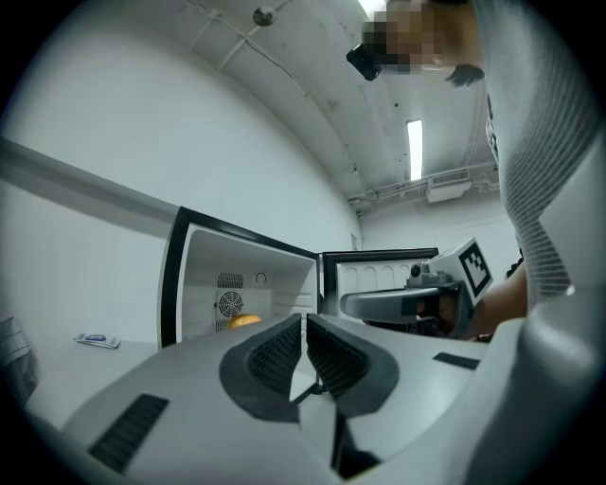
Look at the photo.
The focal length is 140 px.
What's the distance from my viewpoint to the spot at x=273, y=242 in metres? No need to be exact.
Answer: 0.3 m
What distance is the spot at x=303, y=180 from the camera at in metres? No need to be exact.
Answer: 1.7 m
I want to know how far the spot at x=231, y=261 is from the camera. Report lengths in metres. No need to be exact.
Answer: 0.4 m
